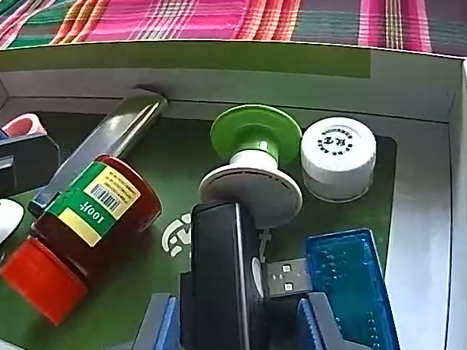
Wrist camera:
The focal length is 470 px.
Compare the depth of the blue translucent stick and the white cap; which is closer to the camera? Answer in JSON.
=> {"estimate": "blue translucent stick"}
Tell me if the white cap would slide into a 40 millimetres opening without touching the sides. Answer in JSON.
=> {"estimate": true}
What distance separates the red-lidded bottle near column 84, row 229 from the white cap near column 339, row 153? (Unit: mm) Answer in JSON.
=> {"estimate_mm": 90}
